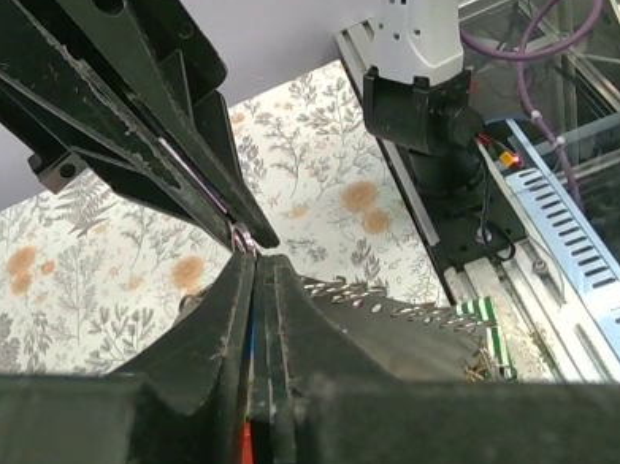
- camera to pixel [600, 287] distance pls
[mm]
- 508 mm
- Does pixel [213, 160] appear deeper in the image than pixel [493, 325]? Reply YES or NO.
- NO
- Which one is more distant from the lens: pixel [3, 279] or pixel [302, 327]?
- pixel [3, 279]
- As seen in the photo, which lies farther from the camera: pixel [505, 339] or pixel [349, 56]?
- pixel [349, 56]
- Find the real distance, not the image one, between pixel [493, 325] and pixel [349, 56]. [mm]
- 431 mm
